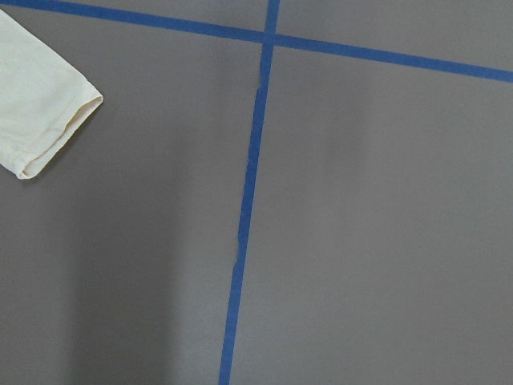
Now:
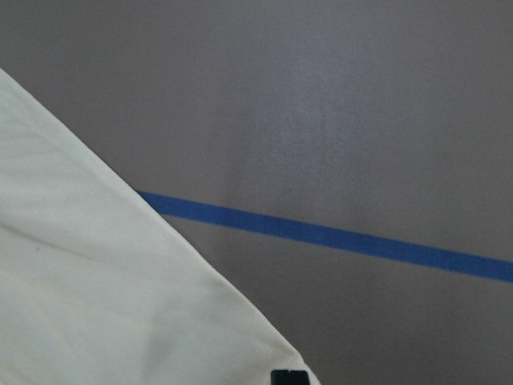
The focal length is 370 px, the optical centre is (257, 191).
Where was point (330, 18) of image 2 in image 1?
out of view
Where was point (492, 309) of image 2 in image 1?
[189, 49]
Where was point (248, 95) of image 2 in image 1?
out of view
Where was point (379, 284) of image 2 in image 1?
[128, 38]
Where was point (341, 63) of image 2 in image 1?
out of view
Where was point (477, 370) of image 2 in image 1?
[177, 79]
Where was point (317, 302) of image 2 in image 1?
[93, 50]
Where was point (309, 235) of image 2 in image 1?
[88, 12]
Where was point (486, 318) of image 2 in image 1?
[185, 54]
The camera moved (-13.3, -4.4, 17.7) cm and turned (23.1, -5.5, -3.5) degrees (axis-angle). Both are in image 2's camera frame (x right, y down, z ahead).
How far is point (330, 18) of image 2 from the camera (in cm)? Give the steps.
In image 1: out of view, so can't triangulate
Estimated depth ≈ 24.0 cm
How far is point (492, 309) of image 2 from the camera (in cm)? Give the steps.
In image 1: (189, 49)
Lens distortion: small
Without the rotation = (189, 49) rotated by (-23.1, 5.5, 3.5) degrees = (233, 203)
Parallax in x = 233 - 492 = -259 px
Pixels from centre = 233 - 257 = -24 px
Depth = (focal length * move right - pixels from centre * move ahead) / parallax = (370 * (-13.3) - (-24) * 17.7) / (-259) = (-4921 - (-424.8)) / (-259) = -4496.2 / (-259) = 17.4 cm
